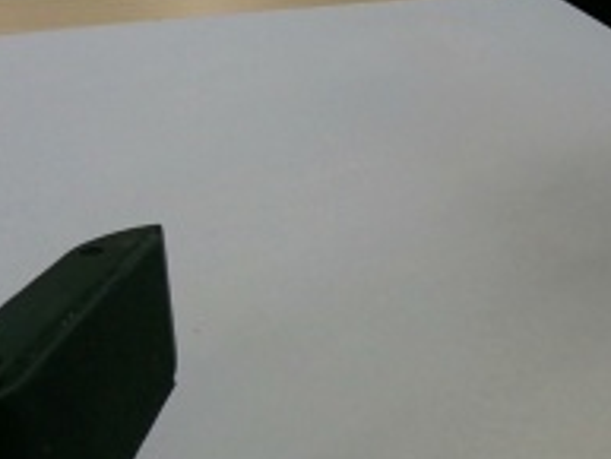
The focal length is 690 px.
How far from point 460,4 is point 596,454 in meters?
0.450

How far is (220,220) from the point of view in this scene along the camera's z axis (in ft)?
1.092

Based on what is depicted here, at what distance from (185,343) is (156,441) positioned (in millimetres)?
43

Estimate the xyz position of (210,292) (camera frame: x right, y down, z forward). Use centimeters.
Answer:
(-3.8, 2.6, 29.8)

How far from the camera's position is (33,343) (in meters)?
0.066

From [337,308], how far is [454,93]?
0.231 meters

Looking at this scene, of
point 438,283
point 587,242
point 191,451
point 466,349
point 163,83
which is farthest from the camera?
point 163,83

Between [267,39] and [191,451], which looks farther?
[267,39]

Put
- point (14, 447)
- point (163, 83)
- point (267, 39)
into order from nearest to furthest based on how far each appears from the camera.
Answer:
point (14, 447) < point (163, 83) < point (267, 39)

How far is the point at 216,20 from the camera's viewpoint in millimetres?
490

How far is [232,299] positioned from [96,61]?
202mm

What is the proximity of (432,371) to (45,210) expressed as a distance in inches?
7.20

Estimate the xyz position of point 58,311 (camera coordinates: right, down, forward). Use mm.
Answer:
(-23, 8, 71)

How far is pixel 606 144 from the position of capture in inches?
17.72

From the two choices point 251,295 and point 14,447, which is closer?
point 14,447

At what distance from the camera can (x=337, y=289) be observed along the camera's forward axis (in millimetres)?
309

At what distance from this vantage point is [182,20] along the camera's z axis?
0.481 metres

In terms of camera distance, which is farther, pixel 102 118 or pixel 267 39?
pixel 267 39

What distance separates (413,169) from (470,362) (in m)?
0.137

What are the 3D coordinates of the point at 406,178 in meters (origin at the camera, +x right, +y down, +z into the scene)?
(0.058, -0.028, 0.381)

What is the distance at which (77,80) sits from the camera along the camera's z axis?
0.403m

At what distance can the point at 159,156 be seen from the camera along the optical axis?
0.362m

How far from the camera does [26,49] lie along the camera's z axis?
422 millimetres
